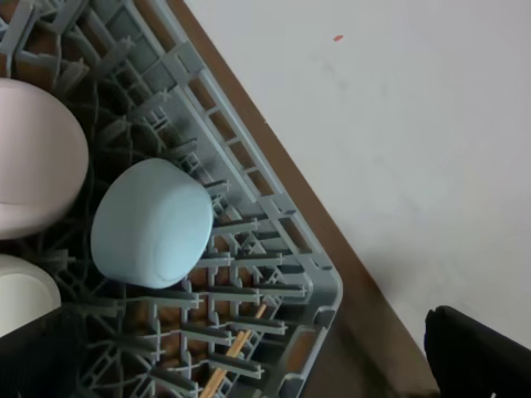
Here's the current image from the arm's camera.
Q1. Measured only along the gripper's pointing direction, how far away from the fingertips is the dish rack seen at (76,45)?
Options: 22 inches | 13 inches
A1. 13 inches

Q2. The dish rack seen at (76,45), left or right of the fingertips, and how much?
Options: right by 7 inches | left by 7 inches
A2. left by 7 inches

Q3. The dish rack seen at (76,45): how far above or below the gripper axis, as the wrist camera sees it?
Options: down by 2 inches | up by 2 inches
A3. up by 2 inches

